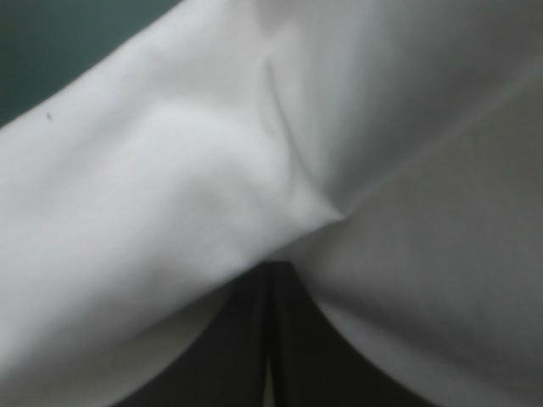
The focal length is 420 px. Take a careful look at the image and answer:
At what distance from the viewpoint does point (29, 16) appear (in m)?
0.120

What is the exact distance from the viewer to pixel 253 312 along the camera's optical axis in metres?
0.089

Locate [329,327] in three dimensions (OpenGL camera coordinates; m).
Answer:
(0.012, -0.029, -0.083)

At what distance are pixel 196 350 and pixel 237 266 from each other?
0.042 m

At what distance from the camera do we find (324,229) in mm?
123

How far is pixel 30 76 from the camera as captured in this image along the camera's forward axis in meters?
0.121

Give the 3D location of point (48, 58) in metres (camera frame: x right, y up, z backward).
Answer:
(-0.063, 0.036, -0.121)

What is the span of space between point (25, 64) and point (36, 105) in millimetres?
12

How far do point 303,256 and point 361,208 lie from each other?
0.023 m

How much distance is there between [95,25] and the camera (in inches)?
4.80

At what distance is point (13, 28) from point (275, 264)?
0.099m

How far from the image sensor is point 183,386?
6.3cm

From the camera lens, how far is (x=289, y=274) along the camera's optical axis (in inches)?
4.22

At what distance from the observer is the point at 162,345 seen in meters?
0.123

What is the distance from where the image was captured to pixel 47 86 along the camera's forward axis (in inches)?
4.79

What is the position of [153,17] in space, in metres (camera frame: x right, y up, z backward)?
(-0.033, 0.048, -0.122)
